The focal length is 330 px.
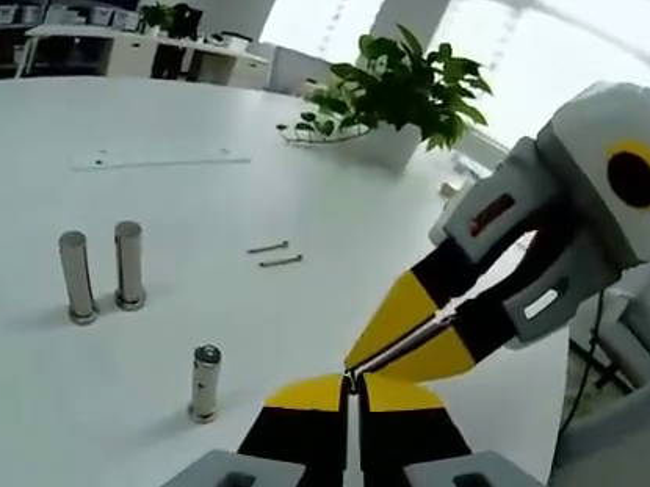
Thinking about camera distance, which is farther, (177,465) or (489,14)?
(489,14)

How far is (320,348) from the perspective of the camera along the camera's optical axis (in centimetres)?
26.1

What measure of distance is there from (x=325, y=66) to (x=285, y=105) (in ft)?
2.789

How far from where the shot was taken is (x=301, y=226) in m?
0.415

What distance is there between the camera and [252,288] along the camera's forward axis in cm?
29.1

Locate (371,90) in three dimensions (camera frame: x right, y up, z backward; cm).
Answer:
(10.7, 35.8, -71.1)

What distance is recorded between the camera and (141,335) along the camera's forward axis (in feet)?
0.673

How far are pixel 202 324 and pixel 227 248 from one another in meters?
0.105

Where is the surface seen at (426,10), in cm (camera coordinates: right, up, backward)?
(85.9, 203.0, -226.5)

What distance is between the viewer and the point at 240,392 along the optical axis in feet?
0.663

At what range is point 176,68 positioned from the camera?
3132 mm

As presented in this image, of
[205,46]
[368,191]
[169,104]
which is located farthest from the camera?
[205,46]

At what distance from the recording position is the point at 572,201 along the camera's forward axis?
0.387 feet

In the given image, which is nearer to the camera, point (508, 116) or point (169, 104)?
point (169, 104)

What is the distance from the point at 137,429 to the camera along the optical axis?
149 millimetres

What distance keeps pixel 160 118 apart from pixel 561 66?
255.3 centimetres

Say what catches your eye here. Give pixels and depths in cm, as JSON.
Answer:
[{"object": "thin cotter pin", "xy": [408, 342], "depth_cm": 13.6}]

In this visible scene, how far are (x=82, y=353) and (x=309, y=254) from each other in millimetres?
255
